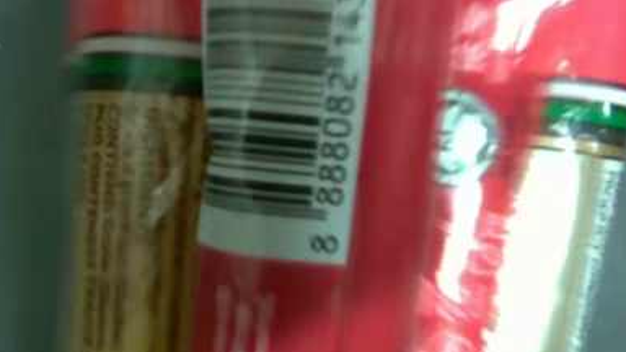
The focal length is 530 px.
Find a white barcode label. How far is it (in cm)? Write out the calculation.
Location: (273, 207)
Edge pixels: (206, 83), (366, 93)
Size in pixels = √((366 − 206)² + (93 − 83)²) = 160 px
Actual size ≈ 1.7 cm
Distance from the camera = focal length × actual size / size in pixels = 530 × 1.7 / 160 = 5.6 cm
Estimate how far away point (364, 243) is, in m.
0.06
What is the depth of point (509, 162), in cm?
5.8
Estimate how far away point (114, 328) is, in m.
0.06
